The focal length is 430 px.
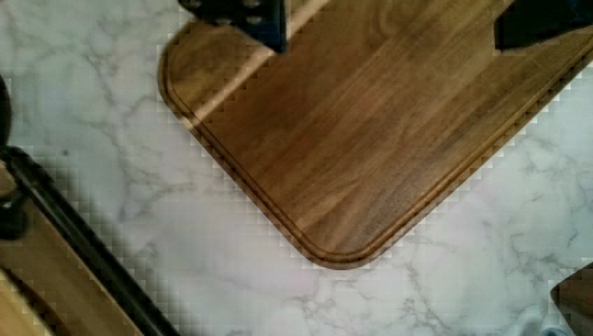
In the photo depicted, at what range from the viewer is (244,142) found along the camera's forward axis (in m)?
0.43

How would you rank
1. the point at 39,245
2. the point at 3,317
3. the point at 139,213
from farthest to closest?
the point at 139,213
the point at 39,245
the point at 3,317

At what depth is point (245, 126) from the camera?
435 millimetres

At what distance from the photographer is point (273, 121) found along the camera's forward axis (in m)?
0.43

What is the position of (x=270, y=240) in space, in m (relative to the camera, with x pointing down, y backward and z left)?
(0.078, -0.436, 0.033)

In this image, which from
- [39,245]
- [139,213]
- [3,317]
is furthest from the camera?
[139,213]

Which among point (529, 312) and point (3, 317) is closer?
point (3, 317)

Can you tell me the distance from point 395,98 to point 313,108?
0.08 m

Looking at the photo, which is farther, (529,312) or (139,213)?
(139,213)

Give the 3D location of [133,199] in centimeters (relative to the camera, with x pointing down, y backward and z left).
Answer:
(3.8, -45.3, 17.8)

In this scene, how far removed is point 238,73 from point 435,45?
198 mm

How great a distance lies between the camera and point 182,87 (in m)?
0.45

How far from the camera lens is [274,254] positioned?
0.43 meters

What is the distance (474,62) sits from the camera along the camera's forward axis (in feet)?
1.37

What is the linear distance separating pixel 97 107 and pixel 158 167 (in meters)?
0.10

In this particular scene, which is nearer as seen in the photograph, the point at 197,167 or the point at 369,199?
the point at 369,199

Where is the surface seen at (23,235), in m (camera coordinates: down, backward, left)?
(0.064, -0.382, 0.248)

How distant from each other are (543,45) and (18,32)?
554 millimetres

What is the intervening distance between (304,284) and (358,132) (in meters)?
0.16

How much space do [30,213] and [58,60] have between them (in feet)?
0.59

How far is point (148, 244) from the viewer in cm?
44.8

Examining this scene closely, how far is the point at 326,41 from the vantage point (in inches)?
17.07

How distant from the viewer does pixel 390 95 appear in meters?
0.42
